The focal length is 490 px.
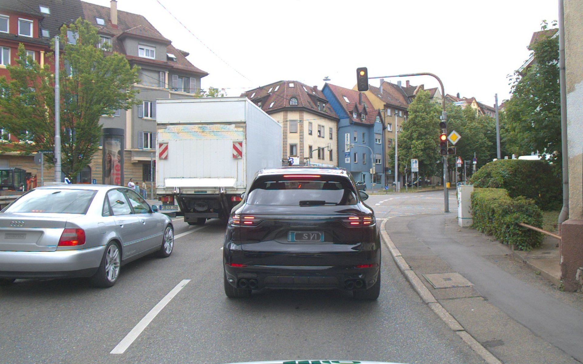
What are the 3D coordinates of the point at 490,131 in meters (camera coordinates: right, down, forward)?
(31.43, -7.33, 79.33)

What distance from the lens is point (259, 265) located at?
18.5 ft

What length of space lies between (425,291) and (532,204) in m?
3.55

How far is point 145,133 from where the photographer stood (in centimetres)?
5330

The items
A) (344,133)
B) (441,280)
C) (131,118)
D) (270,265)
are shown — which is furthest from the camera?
(344,133)

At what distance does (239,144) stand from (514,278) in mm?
8043

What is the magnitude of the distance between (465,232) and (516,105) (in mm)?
7491

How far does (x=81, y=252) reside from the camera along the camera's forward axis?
20.0ft

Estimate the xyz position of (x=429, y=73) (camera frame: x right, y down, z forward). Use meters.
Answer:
(5.58, -4.23, 20.56)

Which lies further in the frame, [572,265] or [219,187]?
[219,187]

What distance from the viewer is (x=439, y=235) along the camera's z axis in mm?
11381

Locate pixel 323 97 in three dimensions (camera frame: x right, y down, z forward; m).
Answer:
(4.35, -12.57, 79.24)

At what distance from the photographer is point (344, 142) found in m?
78.6

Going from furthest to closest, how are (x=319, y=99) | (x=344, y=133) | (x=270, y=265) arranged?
(x=344, y=133) → (x=319, y=99) → (x=270, y=265)

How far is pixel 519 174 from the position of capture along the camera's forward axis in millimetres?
15865

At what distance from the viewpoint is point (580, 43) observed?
250 inches

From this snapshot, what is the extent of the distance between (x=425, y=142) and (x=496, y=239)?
182ft

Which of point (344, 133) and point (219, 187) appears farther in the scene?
point (344, 133)

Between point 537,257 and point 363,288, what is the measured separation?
3.60 metres

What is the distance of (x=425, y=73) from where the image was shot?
20615mm

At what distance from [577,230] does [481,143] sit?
217ft

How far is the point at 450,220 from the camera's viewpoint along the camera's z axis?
48.4ft
